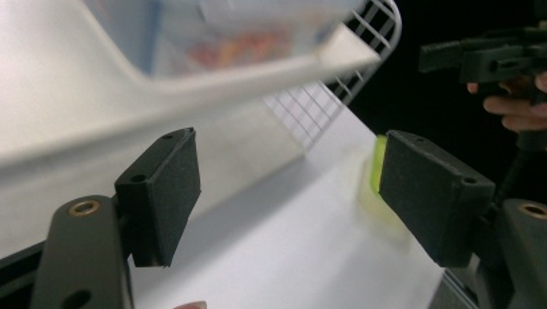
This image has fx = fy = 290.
Which is more close to camera, the point at (x=397, y=259) or the point at (x=316, y=130)? Pretty sure it's the point at (x=397, y=259).
Distance, the point at (x=348, y=66) to the point at (x=159, y=254)? Give it in m. 0.27 m or so.
How distant is the point at (x=437, y=274) from the point at (x=519, y=101)? Give it in m. Roughly 0.30 m.
Distance, the point at (x=397, y=259) to the point at (x=316, y=130)? Give it in m. The distance is about 0.25 m.
